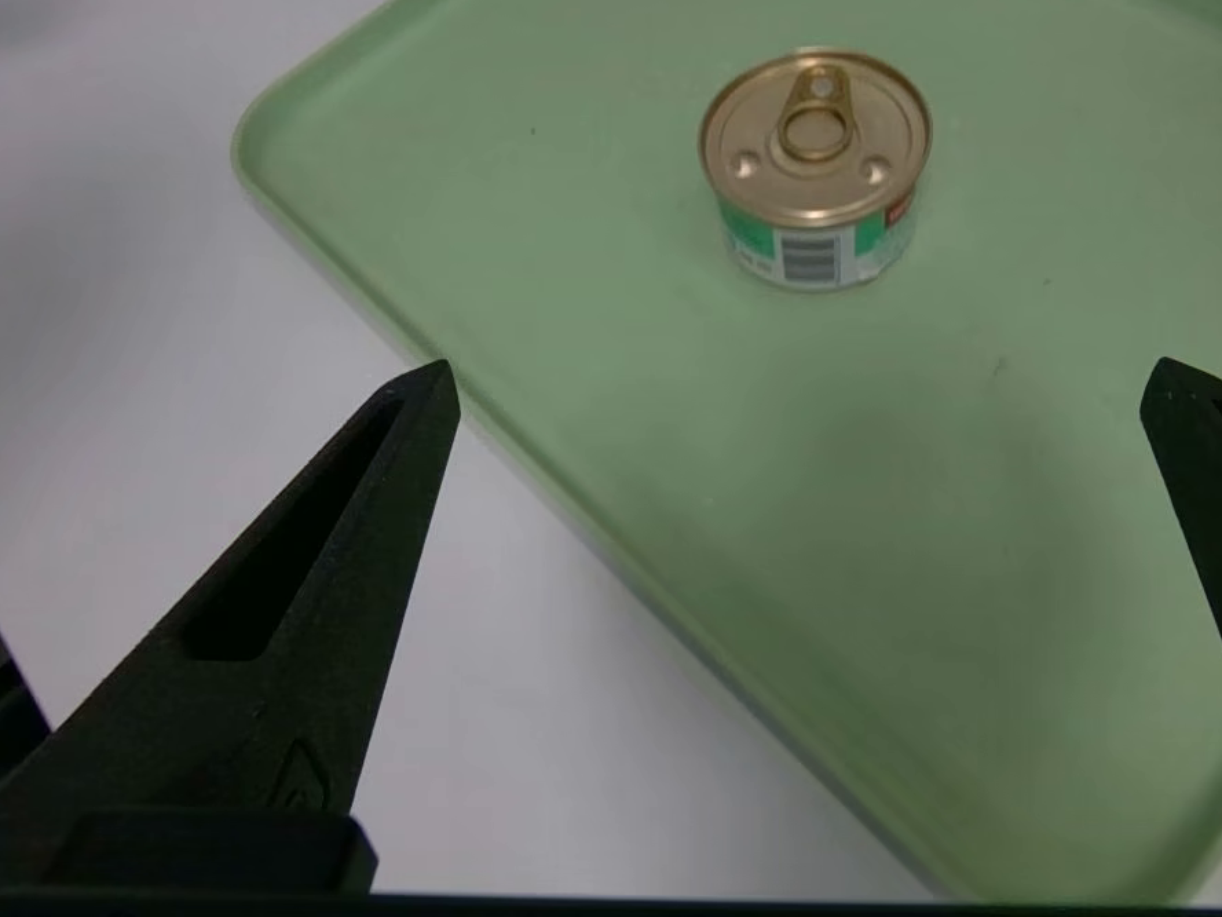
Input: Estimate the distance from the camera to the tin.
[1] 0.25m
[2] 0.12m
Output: [1]
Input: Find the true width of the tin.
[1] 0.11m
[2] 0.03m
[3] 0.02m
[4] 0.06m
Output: [4]
